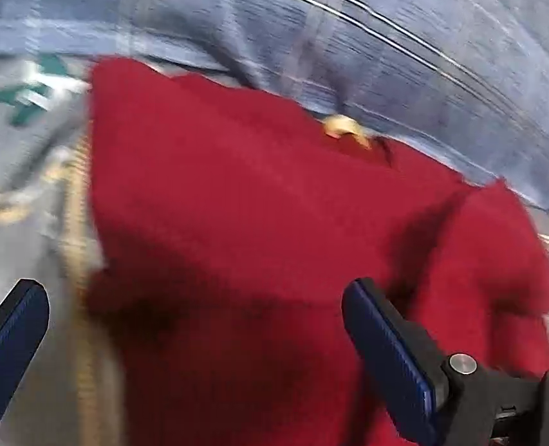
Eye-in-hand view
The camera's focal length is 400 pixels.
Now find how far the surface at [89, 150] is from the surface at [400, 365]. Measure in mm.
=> Roughly 158 mm.
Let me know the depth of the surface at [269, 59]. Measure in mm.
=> Roughly 305 mm.
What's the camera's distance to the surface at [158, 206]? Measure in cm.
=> Roughly 16.8 cm.
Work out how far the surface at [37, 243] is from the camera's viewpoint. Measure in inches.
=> Roughly 6.4 in.
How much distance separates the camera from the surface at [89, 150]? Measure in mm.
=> Roughly 171 mm.
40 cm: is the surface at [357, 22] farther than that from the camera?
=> No.
